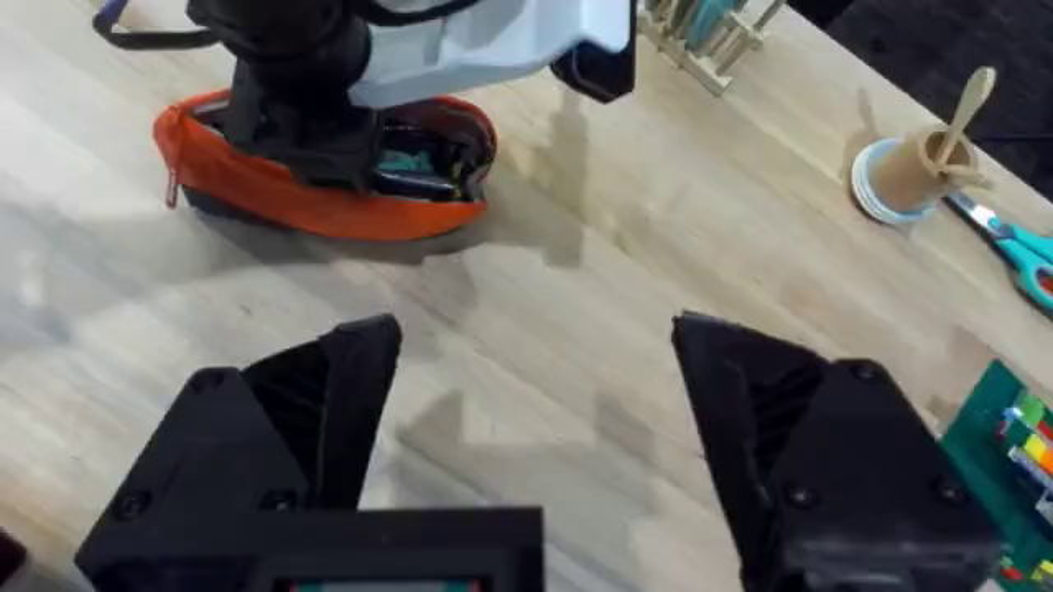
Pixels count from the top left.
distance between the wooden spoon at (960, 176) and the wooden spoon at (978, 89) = 6.8 centimeters.
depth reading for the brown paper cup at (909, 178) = 51.0 centimeters.
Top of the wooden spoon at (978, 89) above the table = 11.8 centimeters.
